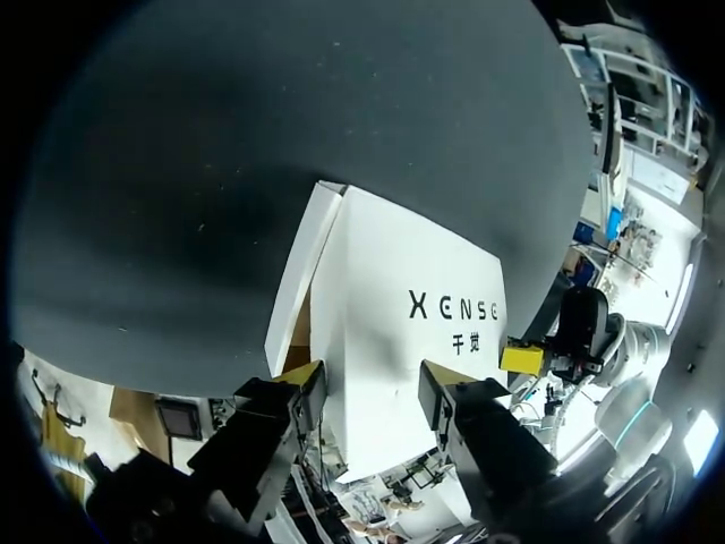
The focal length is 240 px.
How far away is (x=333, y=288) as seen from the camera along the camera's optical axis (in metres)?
0.12

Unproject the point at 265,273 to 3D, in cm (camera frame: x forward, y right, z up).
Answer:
(15.7, -7.6, 0.5)

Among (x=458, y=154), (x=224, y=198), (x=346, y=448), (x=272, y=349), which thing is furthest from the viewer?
(x=458, y=154)

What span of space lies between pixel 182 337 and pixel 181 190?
0.366 feet

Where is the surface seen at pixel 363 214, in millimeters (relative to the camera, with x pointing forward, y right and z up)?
(124, -5, 35)

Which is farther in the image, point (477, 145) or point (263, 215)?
point (477, 145)

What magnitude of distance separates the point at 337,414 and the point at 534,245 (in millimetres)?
412

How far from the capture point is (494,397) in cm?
7.2

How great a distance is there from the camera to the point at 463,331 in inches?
6.64

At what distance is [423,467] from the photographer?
360.5cm

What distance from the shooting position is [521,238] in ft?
1.03

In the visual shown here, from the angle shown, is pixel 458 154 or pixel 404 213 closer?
pixel 404 213

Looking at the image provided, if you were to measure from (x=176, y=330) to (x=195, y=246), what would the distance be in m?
0.07

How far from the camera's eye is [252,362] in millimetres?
184

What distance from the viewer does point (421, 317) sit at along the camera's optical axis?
14.1cm

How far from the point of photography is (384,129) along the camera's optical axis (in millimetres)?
148

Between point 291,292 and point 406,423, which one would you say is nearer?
point 406,423

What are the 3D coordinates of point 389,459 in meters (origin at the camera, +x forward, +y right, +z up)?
(0.110, 0.009, -0.104)

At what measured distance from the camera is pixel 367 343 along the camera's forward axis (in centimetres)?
11.5

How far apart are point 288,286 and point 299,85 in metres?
0.13

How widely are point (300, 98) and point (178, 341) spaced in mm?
198

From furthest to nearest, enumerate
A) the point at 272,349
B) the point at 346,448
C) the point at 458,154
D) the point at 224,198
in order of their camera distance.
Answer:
the point at 458,154
the point at 272,349
the point at 224,198
the point at 346,448

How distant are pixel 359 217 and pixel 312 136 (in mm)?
66
